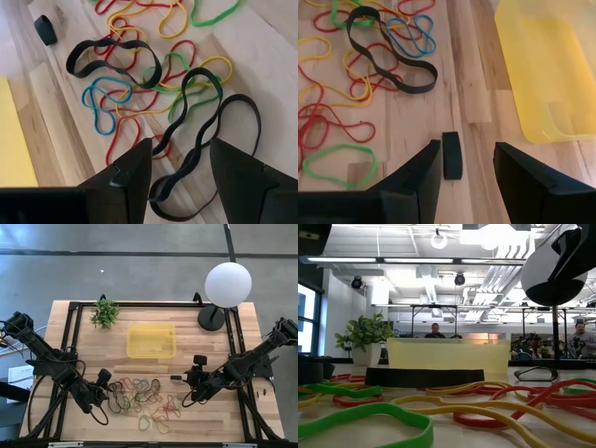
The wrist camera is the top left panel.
Distance of the spot at (79, 25) relative to the spot at (77, 51), in centimeters? Reply in plain English.
5.2 cm
Not the pixel distance, the real one: how far is the spot at (227, 57) from the spot at (177, 157), in centimeters? Reply in plain English.
My estimate is 11.7 cm.
From where this photo was taken, how far away is the spot at (77, 51), in centimeters? Reply in plain English.
Depth: 29.7 cm.
Depth comparison between the spot at (227, 57) and the spot at (24, 95): which is farther? Reply in plain English.
My answer is the spot at (24, 95).
